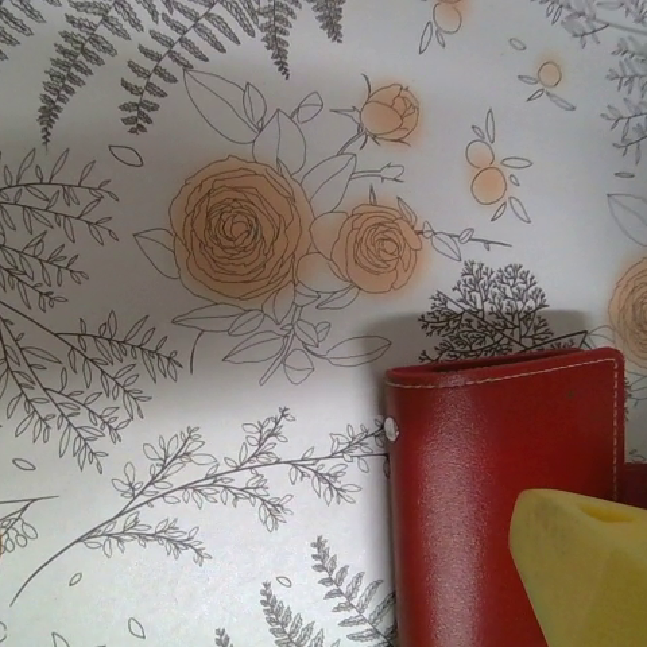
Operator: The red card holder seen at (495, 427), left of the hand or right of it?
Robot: Right
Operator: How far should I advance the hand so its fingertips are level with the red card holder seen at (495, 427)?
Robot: 4.6 centimetres
